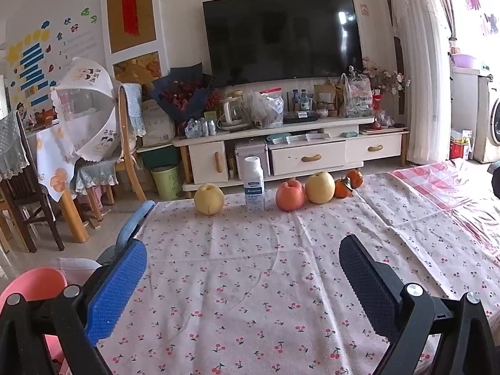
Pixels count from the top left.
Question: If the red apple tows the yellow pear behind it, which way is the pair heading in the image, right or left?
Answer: right

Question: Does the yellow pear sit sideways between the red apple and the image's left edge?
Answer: yes

